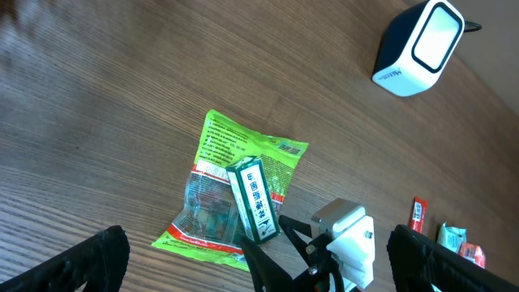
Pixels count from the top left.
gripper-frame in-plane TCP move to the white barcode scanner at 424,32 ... right by 234 millimetres / up by 56 millimetres
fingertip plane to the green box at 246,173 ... 171 millimetres
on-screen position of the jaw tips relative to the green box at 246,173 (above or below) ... below
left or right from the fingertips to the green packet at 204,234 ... left
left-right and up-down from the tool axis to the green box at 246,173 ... left by 15 millimetres / down by 79 millimetres
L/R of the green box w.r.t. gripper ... left
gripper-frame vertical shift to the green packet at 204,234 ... down by 134 millimetres
